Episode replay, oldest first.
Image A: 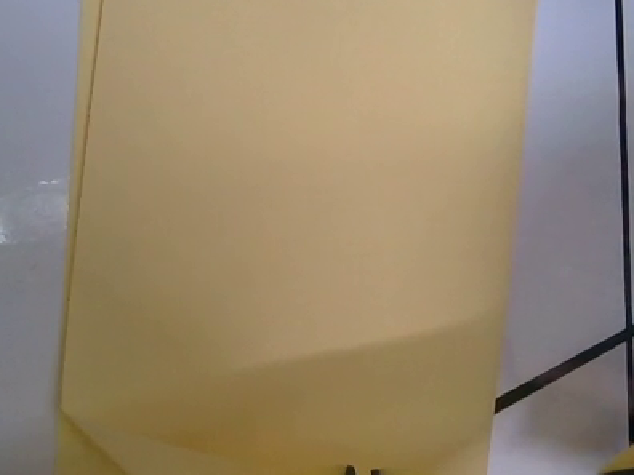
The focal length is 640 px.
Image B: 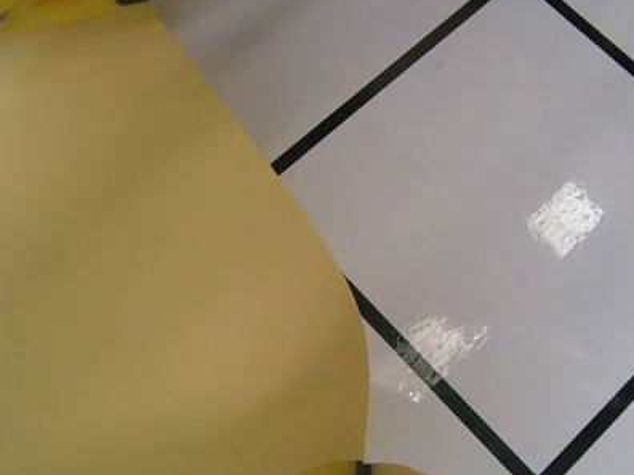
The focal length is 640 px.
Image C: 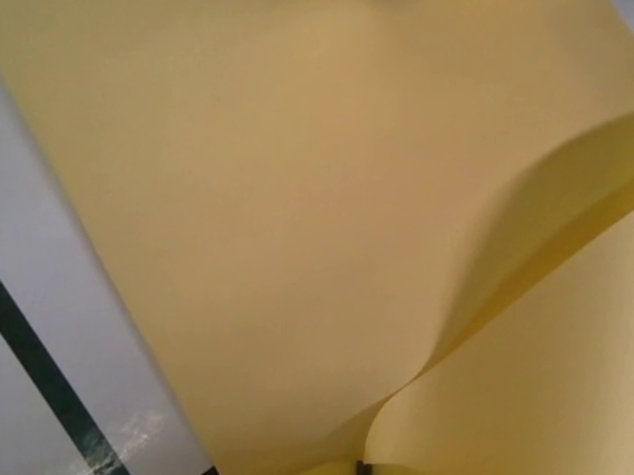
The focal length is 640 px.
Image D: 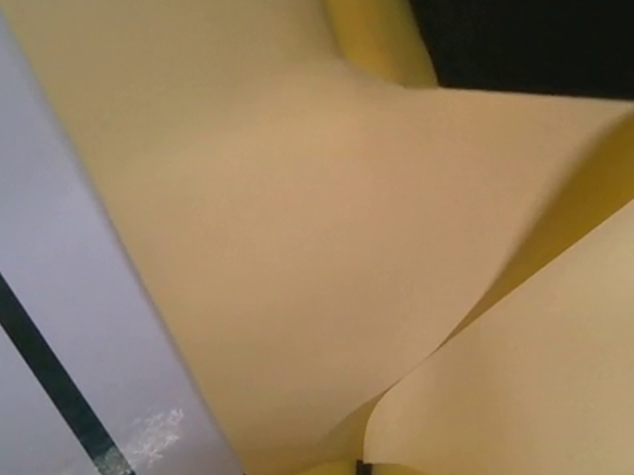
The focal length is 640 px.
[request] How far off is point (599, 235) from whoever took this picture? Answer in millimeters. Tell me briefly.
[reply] Roughly 103 mm.
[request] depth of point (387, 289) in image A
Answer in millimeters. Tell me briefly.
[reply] Looks like 128 mm.
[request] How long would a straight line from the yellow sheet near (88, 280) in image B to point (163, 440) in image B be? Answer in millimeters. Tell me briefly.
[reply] Somewhere around 43 mm.
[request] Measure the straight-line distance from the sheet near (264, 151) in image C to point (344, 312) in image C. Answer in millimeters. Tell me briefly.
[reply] roughly 28 mm
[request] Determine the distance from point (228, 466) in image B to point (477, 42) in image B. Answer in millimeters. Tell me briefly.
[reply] Estimated: 128 mm.
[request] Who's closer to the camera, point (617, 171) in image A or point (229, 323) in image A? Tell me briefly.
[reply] Pretty sure it's point (229, 323) in image A.
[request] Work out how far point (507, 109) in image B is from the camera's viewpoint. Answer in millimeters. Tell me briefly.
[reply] Maybe 167 mm.
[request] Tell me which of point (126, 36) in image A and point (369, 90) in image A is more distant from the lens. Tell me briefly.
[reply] Point (369, 90) in image A, it's more distant.
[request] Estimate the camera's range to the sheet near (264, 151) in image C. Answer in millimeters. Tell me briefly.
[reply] Somewhere near 100 mm.
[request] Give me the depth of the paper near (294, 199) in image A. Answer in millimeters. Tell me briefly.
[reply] Close to 114 mm.
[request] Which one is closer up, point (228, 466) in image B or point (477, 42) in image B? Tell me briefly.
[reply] The closer one is point (228, 466) in image B.
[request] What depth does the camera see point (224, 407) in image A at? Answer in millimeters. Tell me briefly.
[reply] The depth is 108 mm.
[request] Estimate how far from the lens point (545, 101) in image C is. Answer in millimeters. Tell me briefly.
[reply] Maybe 106 mm.
